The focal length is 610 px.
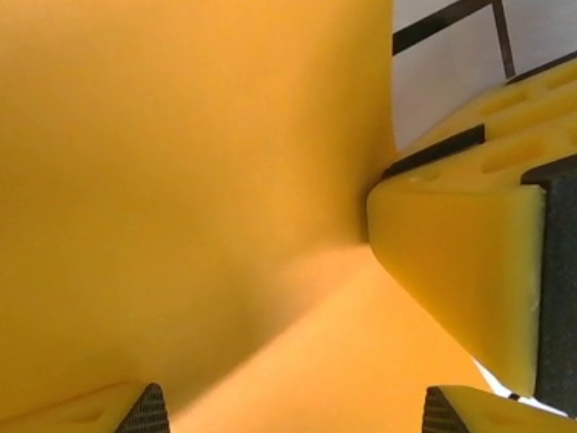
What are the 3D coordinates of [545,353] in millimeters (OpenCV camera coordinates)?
(37, 20, 89)

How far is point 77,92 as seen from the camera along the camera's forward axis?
7.9 centimetres

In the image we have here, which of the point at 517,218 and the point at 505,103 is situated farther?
the point at 505,103

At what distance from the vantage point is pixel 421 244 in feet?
0.33

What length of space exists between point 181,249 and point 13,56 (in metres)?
0.04

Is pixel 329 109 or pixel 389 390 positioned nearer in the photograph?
pixel 329 109

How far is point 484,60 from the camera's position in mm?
134

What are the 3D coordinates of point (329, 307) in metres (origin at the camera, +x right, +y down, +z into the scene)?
(0.008, 0.017, 0.116)

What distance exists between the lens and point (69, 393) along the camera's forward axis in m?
0.09

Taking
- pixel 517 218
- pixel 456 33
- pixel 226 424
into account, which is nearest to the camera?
pixel 517 218

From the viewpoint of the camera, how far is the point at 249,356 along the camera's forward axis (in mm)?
106

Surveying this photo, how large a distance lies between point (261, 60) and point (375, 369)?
0.07m

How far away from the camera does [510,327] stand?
0.09 meters

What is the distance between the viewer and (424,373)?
0.455 feet

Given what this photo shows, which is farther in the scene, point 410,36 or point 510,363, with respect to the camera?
point 410,36

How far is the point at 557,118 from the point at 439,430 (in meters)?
0.05

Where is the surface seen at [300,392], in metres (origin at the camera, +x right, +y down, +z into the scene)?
(0.002, 0.033, 0.115)

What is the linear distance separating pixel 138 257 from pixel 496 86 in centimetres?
8.9

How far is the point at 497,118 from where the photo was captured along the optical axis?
0.11 m

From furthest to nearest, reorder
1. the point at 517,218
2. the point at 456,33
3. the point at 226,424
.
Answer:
the point at 456,33
the point at 226,424
the point at 517,218

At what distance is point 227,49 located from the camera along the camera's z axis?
0.304 feet
